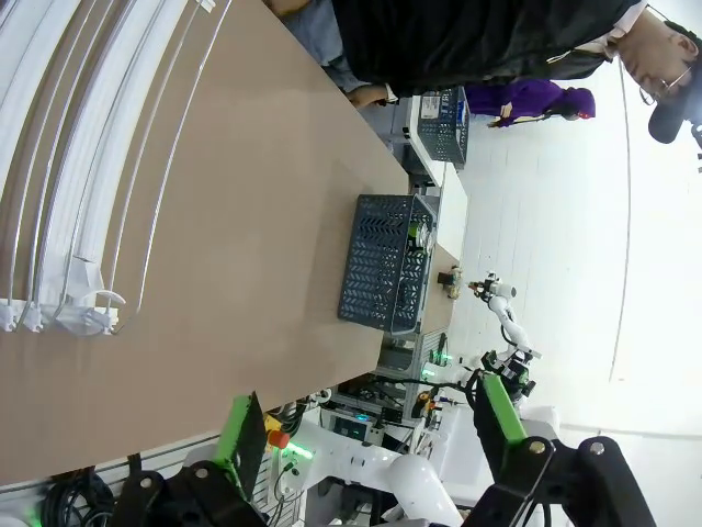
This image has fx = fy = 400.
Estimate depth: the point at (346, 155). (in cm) 76.3
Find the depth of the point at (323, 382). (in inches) 32.5
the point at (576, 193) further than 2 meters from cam Yes
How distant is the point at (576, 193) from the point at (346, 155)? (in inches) 156.7
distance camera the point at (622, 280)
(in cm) 351.6
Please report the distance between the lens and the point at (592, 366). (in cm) 349.8
